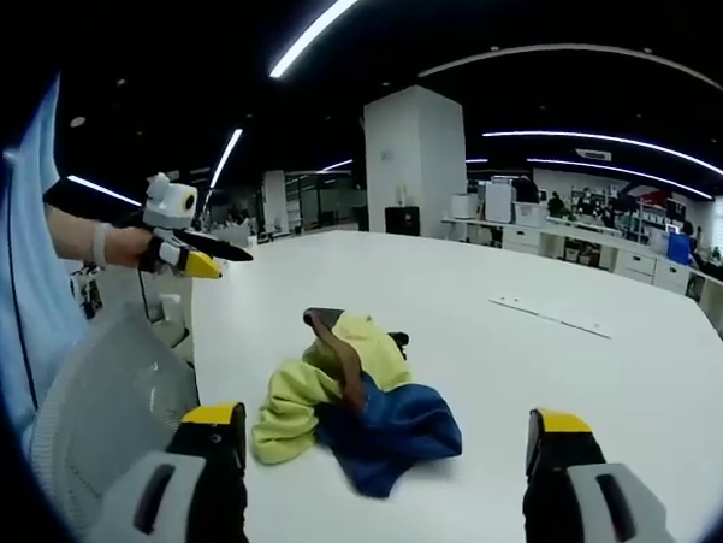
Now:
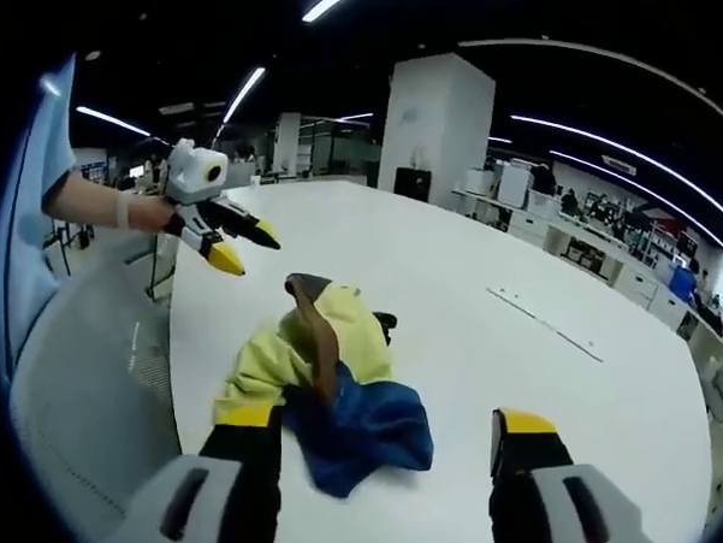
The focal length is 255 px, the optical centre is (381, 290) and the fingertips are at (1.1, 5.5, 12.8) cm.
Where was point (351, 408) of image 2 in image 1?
[379, 410]
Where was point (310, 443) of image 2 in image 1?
[346, 453]
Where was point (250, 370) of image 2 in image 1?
[282, 393]
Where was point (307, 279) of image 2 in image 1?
[322, 312]
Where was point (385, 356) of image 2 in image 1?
[404, 367]
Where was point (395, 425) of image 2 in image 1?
[423, 418]
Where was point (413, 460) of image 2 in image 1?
[444, 448]
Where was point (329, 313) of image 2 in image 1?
[346, 337]
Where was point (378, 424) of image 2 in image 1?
[407, 419]
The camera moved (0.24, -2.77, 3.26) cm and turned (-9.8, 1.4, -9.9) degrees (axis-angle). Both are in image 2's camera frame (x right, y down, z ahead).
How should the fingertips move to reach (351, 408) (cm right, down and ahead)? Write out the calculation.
Match in image 1: (379, 410)
Lens distortion: small
With the camera's turn undone = (379, 410) rotated by (9.8, -1.4, 9.9) degrees = (357, 358)
Parallax in y = 358 - 408 = -50 px
Pixels from centre = 358 - 290 = 68 px
Depth = (focal length · move down - pixels from centre · move ahead) / parallax = (255 · (-2.77) - 68 · 3.26) / (-50) = (-706.35 - 221.68) / (-50) = -928.03 / (-50) = 18.6 cm
Right of the camera ≈ -2.4 cm
Down from the camera ≈ 9.4 cm
From the fingertips = (right, down, depth) - fingertips = (-2.4, 9.4, 18.6) - (1.1, 5.5, 12.8) = (-3.5, 3.9, 5.8) cm
Between the fingers? no
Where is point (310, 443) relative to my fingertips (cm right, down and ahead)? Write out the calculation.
Match in image 1: (346, 453)
Lens distortion: large, but it mostly cancels out here
With the camera's turn undone = (346, 453) rotated by (9.8, -1.4, 9.9) degrees = (321, 390)
Parallax in y = 390 - 443 = -53 px
Pixels from centre = 390 - 290 = 100 px
Depth = (focal length · move down - pixels from centre · move ahead) / parallax = (255 · (-2.77) - 100 · 3.26) / (-53) = (-706.35 - 326) / (-53) = -1032.35 / (-53) = 19.5 cm
Right of the camera ≈ -6.4 cm
Down from the camera ≈ 13.9 cm
From the fingertips = (right, down, depth) - fingertips = (-6.4, 13.9, 19.5) - (1.1, 5.5, 12.8) = (-7.5, 8.4, 6.7) cm
Between the fingers? no
